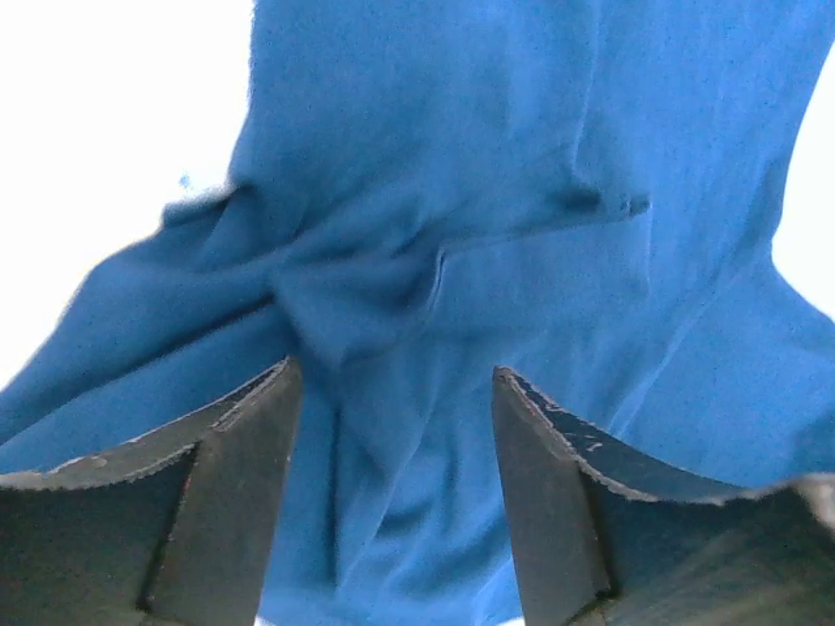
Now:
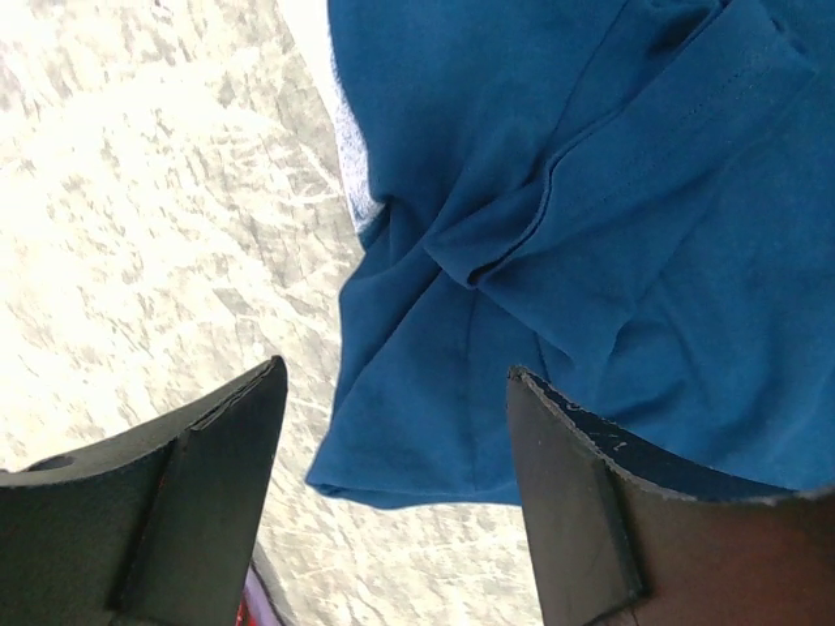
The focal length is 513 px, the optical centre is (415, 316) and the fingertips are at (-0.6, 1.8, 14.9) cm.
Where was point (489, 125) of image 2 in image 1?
[390, 174]
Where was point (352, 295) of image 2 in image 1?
[116, 282]
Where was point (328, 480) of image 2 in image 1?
out of view
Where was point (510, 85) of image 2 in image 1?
[427, 147]
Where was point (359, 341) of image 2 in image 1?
[87, 350]
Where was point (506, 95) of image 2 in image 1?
[420, 156]
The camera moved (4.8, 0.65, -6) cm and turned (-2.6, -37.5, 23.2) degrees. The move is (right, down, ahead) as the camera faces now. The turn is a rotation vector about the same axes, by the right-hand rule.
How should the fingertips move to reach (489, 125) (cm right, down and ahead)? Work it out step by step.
In image 1: (390, 174)
Lens distortion: small
Without the rotation = (390, 174) rotated by (2.6, 37.5, -23.2) degrees = (683, 71)
Shift in x = 683 − 489 = 194 px
Pixels from centre = 683 − 415 = 268 px
Depth = (focal length × move right − pixels from centre × move ahead) ÷ shift = (513 × 4.8 − 268 × (-6)) ÷ 194 = (2462.4 − (-1608)) ÷ 194 = 4070.4 ÷ 194 = 21.0 cm
Right of the camera = (x − centre x) × depth ÷ focal length = (489 − 415) × 21.0 ÷ 513 = 3.0 cm
Down from the camera = (y − centre y) × depth ÷ focal length = (125 − 316) × 21.0 ÷ 513 = -7.8 cm
From the fingertips = (right, down, depth) − fingertips = (3.0, -7.8, 21.0) − (-0.6, 1.8, 14.9) = (3.6, -9.6, 6.1) cm
Between the fingers? no
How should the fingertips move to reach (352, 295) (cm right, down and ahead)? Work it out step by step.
In image 1: (116, 282)
Lens distortion: small
Without the rotation = (116, 282) rotated by (2.6, 37.5, -23.2) degrees = (477, 306)
Shift in x = 477 − 352 = 125 px
Pixels from centre = 477 − 415 = 62 px
Depth = (focal length × move right − pixels from centre × move ahead) ÷ shift = (513 × 4.8 − 62 × (-6)) ÷ 125 = (2462.4 − (-372)) ÷ 125 = 2834.4 ÷ 125 = 22.7 cm
Right of the camera = (x − centre x) × depth ÷ focal length = (352 − 415) × 22.7 ÷ 513 = -2.8 cm
Down from the camera = (y − centre y) × depth ÷ focal length = (295 − 316) × 22.7 ÷ 513 = -0.9 cm
From the fingertips = (right, down, depth) − fingertips = (-2.8, -0.9, 22.7) − (-0.6, 1.8, 14.9) = (-2.2, -2.7, 7.8) cm
Between the fingers? no
